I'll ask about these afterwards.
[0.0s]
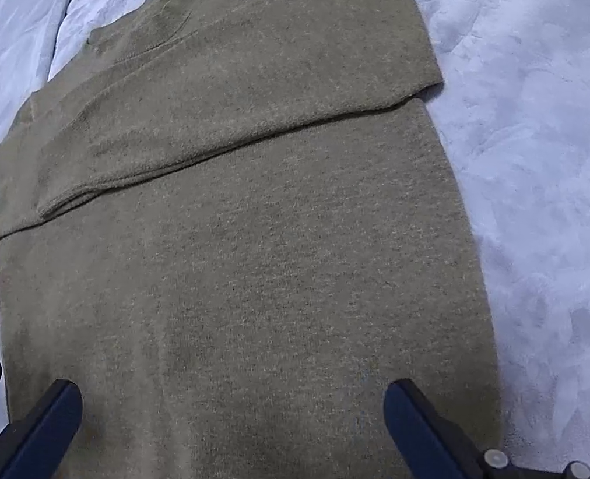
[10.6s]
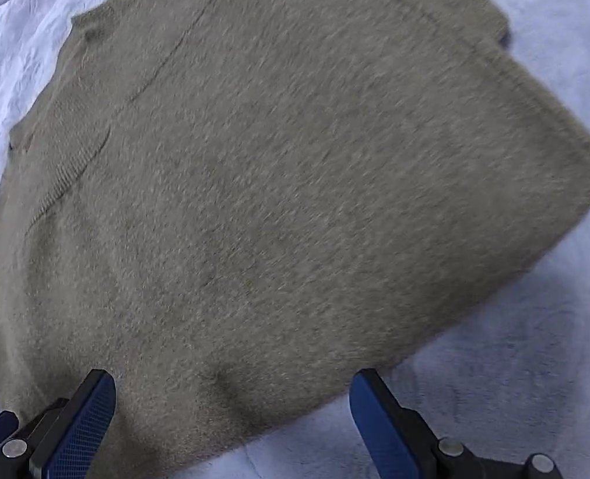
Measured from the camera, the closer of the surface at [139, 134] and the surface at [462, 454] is the surface at [462, 454].
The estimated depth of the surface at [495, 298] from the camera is 5 inches.
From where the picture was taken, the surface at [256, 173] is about 6 inches away.
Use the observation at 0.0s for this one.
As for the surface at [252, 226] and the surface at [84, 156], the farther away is the surface at [84, 156].
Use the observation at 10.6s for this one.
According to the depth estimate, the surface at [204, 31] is 7 inches from the camera.
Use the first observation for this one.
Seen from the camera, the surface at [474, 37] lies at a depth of 9 inches.
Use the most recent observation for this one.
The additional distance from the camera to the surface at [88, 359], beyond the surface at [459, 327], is 2 inches.
